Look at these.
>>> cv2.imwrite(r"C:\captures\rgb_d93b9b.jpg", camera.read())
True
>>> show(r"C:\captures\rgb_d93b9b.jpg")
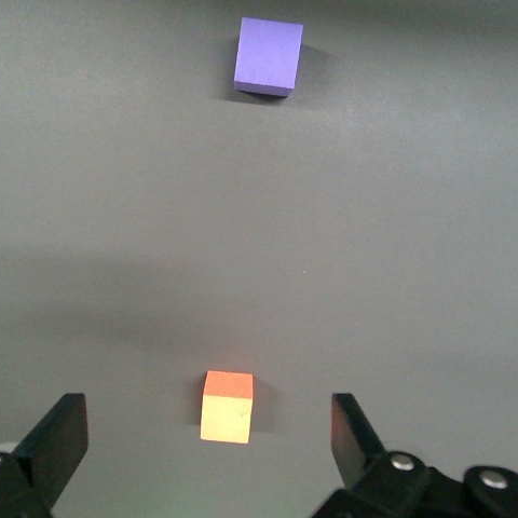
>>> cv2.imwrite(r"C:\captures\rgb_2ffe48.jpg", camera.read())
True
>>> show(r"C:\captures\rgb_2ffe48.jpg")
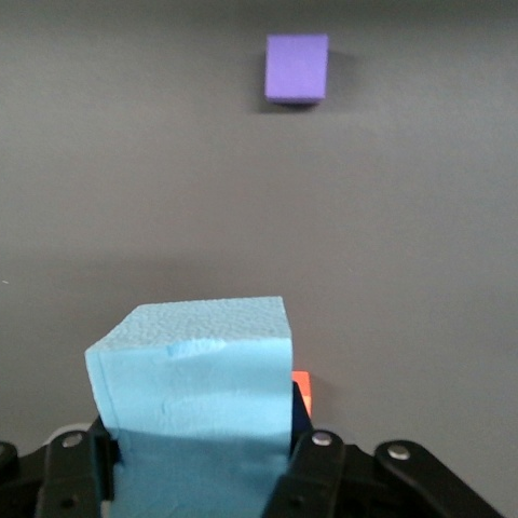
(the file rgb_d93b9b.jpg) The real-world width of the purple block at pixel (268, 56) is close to 6.2 cm.
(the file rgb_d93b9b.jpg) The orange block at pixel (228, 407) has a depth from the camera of 50.1 cm.
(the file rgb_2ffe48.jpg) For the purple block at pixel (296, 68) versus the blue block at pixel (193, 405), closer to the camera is the blue block.
